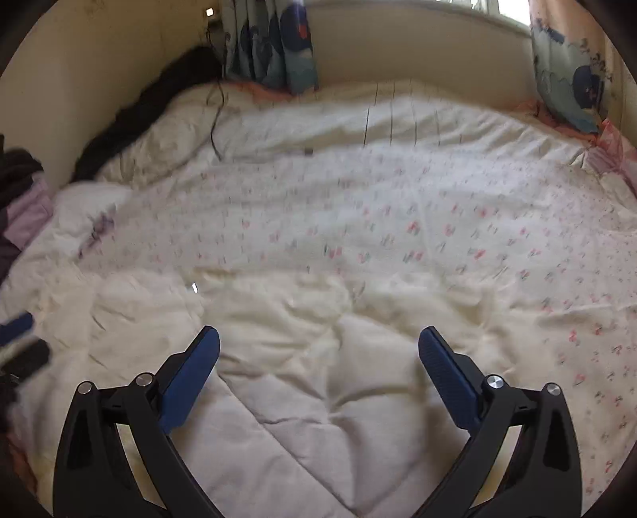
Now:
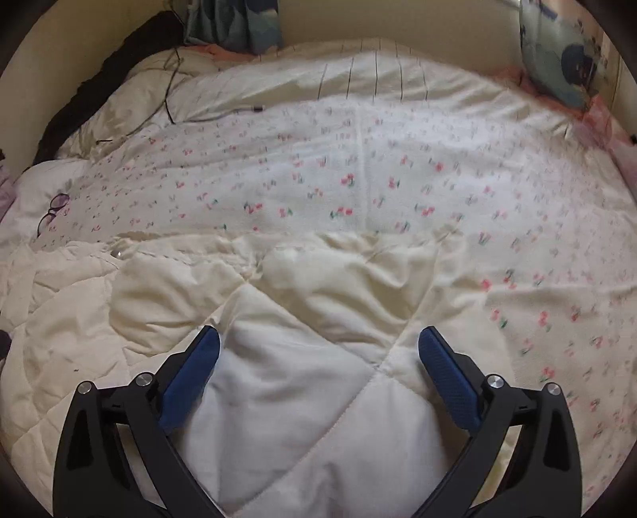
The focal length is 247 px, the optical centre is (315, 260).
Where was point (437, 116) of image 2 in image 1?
[473, 161]
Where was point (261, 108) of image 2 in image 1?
[311, 151]
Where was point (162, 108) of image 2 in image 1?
[208, 144]
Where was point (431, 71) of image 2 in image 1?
[462, 114]
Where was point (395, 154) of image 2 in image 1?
[447, 203]
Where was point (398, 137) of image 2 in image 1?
[446, 186]
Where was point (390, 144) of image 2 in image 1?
[441, 194]
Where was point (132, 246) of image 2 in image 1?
[211, 280]
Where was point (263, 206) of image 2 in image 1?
[342, 250]
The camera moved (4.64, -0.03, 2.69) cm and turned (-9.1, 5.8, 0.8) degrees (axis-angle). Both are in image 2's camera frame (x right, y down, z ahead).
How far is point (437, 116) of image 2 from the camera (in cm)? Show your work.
In image 1: (473, 161)
Lens distortion: too large to triangulate
Depth by eye ≈ 33.0 cm
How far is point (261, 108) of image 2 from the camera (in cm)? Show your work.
In image 1: (311, 151)
Lens distortion: too large to triangulate
Depth by eye ≈ 39.4 cm
